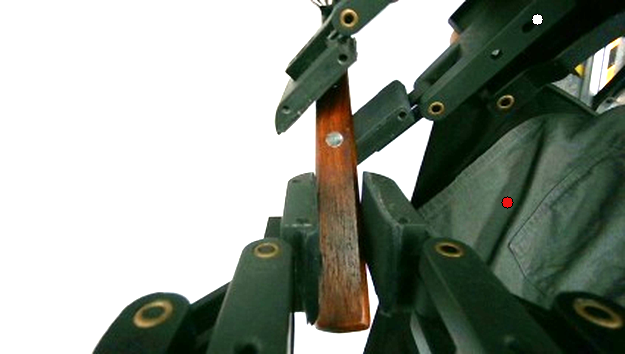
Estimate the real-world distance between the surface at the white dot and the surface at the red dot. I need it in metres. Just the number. 0.199
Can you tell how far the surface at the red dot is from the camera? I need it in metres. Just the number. 0.256
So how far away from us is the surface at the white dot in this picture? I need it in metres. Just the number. 0.092
